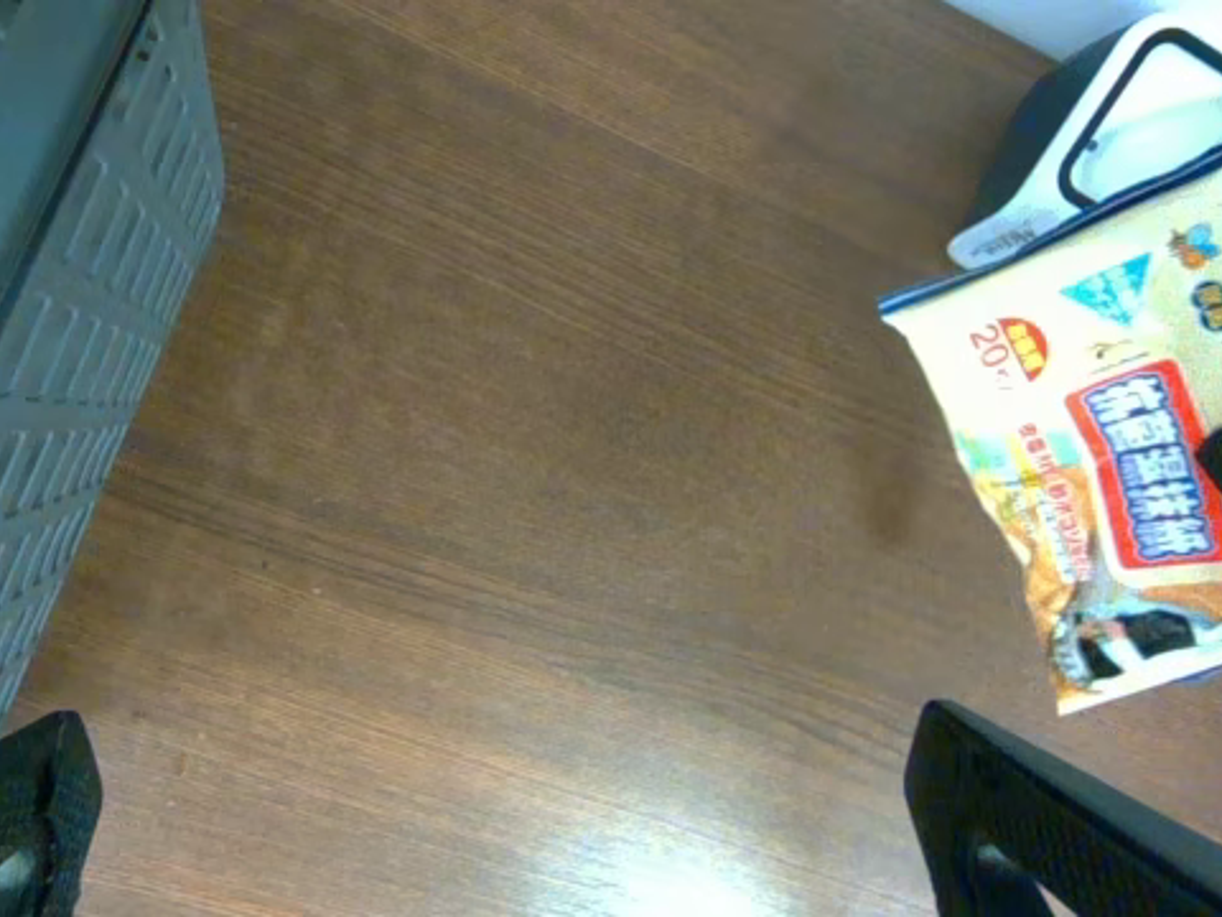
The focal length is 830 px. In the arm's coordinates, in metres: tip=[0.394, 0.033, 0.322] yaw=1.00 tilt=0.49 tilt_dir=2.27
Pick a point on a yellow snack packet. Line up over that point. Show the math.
Yellow snack packet: pixel (1075, 342)
Spot straight below the gripper: (405, 532)
Error right in the image: about 0.270 m
Error up in the image: about 0.088 m
Image right, in the arm's axes = (cos(yaw), sin(yaw)) = (cos(1.00), sin(1.00)) = (0.540, 0.841)
Image up, in the arm's axes = (-sin(yaw), cos(yaw)) = (-0.841, 0.540)
Move = error right * image right + error up * image up = 0.270 * (0.540, 0.841) + 0.088 * (-0.841, 0.540) = (0.072, 0.275) m
New position = tip + move = (0.394, 0.033) + (0.072, 0.275) = (0.466, 0.308) m
Distance to move = sqrt(0.072^2 + 0.275^2) = 0.284 m
Already lined up (within 0.02 m)? 0.284 >= 0.02, so no
